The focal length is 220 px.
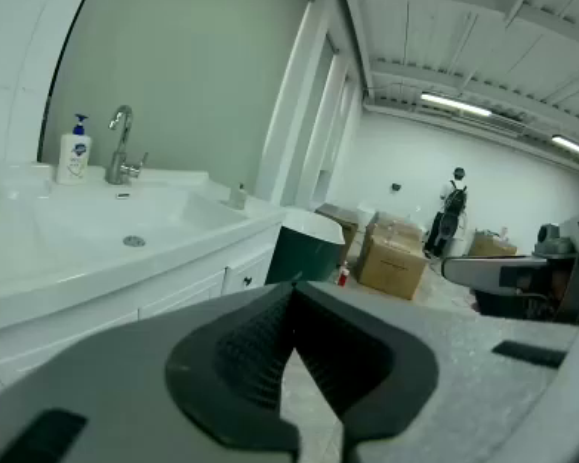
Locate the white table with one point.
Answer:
(6, 243)

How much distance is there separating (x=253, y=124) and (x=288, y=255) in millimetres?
1021

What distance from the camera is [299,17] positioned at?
1414 millimetres

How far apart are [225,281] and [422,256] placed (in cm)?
203.9

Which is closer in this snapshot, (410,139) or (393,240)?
(393,240)

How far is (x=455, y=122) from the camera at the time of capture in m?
3.45

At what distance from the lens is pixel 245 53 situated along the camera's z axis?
1.12 meters

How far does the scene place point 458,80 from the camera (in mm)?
2386

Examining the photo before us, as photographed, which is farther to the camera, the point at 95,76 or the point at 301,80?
the point at 301,80

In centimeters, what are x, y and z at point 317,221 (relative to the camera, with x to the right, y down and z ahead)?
(28.1, -9.9, 224.0)

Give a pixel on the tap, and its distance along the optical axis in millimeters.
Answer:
(120, 145), 598 millimeters

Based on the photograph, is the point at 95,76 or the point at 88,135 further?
the point at 88,135

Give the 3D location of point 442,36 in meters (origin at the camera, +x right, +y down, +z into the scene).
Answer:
(1.890, -2.212, 1.692)

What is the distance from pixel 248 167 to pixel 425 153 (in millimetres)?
4094

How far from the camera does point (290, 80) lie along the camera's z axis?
5.381ft

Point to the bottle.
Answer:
(76, 148)

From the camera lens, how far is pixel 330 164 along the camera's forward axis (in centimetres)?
340.9

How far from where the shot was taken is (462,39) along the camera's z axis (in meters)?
1.56

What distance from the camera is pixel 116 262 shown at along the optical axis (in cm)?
30.8

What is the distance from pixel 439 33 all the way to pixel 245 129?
2.63 m
